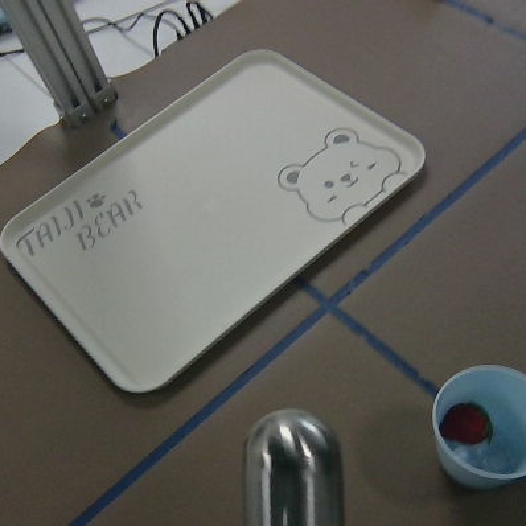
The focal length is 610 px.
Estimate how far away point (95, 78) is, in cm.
68.3
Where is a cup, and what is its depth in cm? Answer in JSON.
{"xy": [521, 409], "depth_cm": 43.9}
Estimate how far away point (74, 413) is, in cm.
53.7
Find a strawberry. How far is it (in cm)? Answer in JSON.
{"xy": [468, 426], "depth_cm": 45.9}
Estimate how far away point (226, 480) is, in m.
0.488
